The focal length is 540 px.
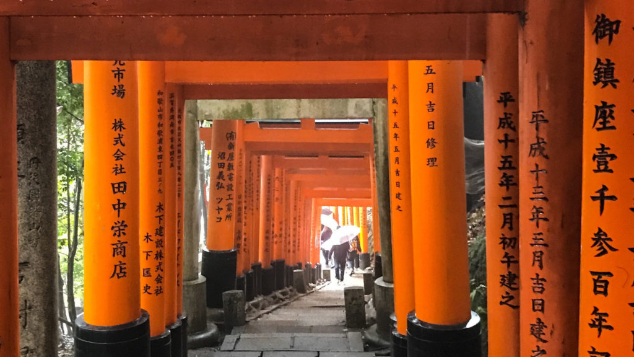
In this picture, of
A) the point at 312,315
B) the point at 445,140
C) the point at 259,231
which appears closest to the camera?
the point at 445,140

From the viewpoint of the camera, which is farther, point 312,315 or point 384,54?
point 312,315

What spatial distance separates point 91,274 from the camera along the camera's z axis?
376cm

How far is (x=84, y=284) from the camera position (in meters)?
3.86

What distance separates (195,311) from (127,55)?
540cm

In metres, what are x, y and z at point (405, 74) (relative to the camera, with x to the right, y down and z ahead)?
(0.79, -0.93, 4.80)

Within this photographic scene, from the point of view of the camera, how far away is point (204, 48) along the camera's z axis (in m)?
2.72

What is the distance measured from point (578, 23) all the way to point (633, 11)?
32 centimetres

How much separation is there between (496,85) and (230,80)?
3279 millimetres

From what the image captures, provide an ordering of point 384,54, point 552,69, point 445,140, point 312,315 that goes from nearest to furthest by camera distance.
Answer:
point 552,69 → point 384,54 → point 445,140 → point 312,315

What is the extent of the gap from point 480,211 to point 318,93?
478cm

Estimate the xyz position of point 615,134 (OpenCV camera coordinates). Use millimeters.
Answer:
(1064, -158, 1914)

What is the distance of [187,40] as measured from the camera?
2725 millimetres

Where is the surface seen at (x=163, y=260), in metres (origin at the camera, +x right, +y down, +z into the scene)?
(-1.44, 0.77, 5.03)

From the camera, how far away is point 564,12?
219 centimetres

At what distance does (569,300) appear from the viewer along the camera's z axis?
2275mm

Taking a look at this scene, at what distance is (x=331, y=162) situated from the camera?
14.3m

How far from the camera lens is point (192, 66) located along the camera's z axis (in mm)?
5629

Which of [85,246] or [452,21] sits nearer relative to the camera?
[452,21]

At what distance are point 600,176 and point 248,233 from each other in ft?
30.9

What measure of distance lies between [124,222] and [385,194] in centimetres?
431

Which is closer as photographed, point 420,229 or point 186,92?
point 420,229

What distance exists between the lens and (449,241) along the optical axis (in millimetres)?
3734
